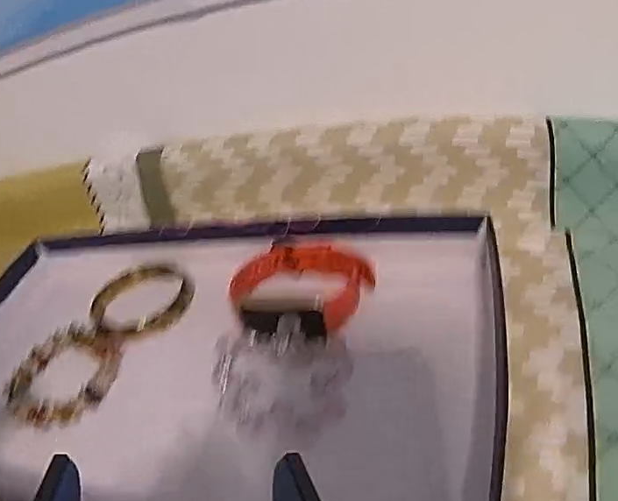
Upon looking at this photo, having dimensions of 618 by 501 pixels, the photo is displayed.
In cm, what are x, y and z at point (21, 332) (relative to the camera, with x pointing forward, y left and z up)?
(30.3, 18.0, -4.9)

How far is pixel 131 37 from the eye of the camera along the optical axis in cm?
35.6

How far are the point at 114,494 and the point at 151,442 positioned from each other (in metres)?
0.030

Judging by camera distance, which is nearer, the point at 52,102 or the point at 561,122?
the point at 561,122

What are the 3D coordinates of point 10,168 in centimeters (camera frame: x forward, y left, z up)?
(44.7, 27.2, 8.5)

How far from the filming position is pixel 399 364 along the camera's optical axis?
23.6 cm

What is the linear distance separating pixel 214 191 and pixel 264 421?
0.686 feet

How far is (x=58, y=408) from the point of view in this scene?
242 millimetres

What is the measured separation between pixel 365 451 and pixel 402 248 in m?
0.117

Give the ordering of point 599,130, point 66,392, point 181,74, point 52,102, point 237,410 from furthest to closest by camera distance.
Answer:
point 52,102, point 181,74, point 599,130, point 66,392, point 237,410

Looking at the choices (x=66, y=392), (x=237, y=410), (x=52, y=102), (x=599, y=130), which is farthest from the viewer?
(x=52, y=102)

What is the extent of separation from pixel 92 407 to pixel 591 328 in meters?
0.247

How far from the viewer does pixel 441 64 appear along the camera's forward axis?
1.078 ft

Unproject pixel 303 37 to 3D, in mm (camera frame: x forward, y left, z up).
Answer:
(338, -3, 140)

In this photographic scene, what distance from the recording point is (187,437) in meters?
0.221

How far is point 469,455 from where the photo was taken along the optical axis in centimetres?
19.2

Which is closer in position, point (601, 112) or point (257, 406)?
point (257, 406)

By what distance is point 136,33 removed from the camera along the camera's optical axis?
35.4 centimetres

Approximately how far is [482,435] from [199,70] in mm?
297

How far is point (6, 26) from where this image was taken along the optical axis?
1.184 feet

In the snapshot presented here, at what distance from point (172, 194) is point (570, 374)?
299 mm

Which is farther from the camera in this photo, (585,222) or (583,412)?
(585,222)

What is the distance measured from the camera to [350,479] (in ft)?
0.632
